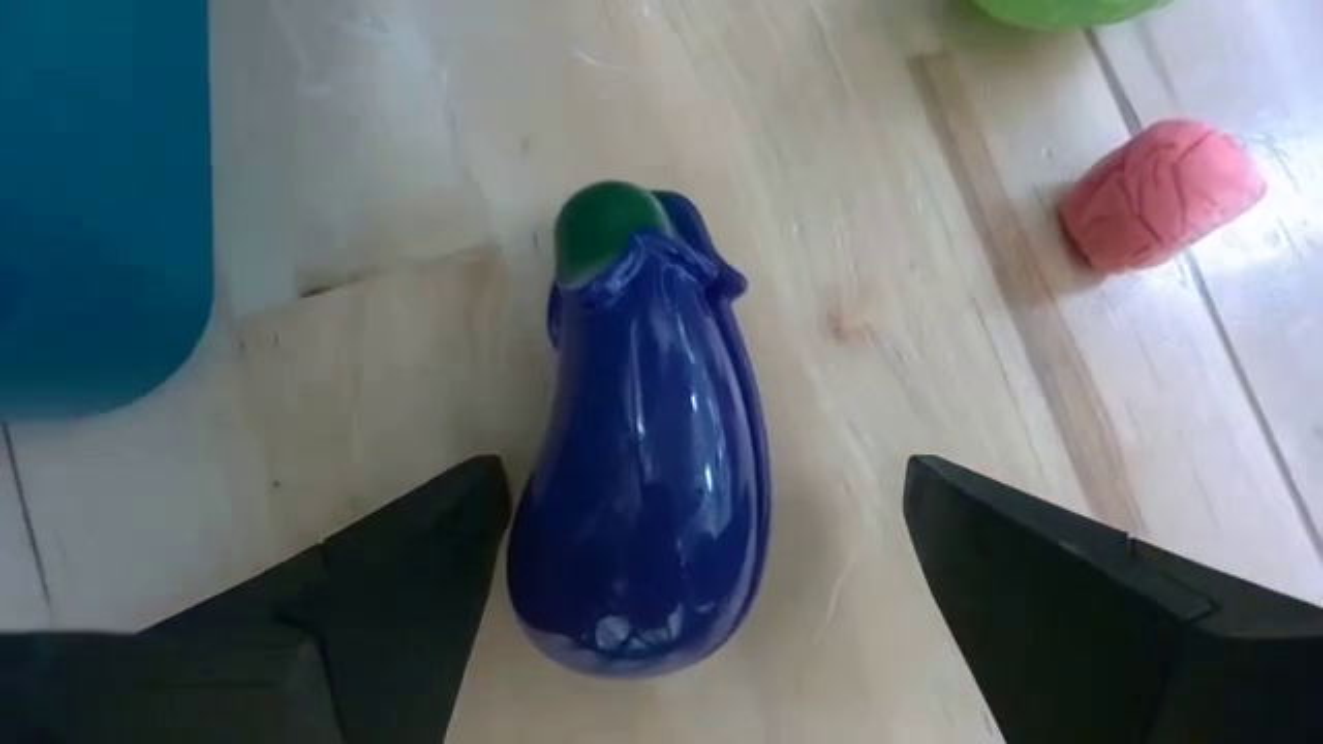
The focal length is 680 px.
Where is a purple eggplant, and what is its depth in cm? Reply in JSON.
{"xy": [637, 486], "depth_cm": 8.5}
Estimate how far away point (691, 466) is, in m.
0.09
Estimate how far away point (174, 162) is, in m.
0.10
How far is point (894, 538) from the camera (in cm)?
11.9
